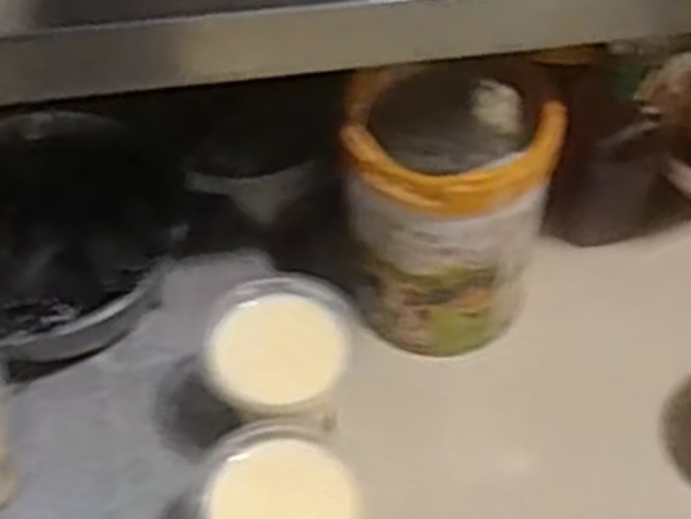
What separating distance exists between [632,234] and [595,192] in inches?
2.30

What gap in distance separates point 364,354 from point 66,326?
19.2 centimetres

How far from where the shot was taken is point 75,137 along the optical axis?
29.80 inches

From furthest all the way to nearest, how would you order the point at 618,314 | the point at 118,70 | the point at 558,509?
the point at 618,314 > the point at 558,509 > the point at 118,70

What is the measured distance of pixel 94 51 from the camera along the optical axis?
55.3cm

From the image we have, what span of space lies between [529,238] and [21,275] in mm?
331

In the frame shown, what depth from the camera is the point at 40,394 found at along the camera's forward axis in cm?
69.1

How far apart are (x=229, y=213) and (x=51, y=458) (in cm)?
20.2

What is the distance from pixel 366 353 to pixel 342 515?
0.548ft

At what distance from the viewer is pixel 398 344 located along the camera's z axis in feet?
2.195

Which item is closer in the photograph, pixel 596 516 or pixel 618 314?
pixel 596 516

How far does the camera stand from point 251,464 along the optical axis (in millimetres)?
512

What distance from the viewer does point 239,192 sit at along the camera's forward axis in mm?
695

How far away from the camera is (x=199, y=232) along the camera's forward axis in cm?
68.9

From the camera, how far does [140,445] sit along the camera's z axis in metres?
0.663

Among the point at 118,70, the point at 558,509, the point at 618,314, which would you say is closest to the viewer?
the point at 118,70

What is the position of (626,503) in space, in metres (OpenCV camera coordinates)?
(0.184, 0.160, 0.619)

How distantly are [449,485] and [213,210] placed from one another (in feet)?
0.810

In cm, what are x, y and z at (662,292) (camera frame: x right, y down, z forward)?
(23.4, 2.4, 70.6)

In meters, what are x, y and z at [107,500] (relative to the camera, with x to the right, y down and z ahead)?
(-0.152, 0.156, 0.641)

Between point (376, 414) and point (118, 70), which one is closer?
point (118, 70)

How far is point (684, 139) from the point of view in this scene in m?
0.776
